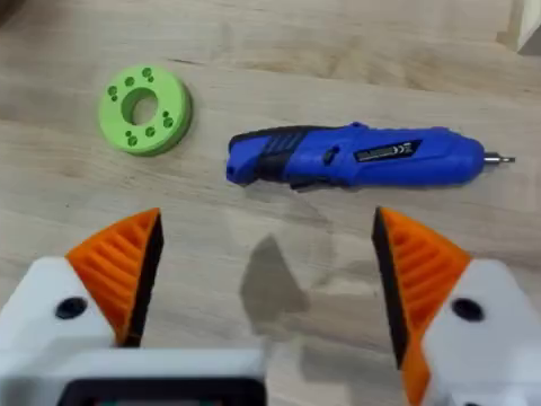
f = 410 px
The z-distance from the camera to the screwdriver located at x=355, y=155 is 32cm.
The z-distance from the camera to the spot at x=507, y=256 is 33cm.
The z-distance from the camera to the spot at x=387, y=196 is 35cm.
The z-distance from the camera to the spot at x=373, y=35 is 38cm.
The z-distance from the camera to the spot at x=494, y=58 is 36cm.
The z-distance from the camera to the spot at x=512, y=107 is 35cm.
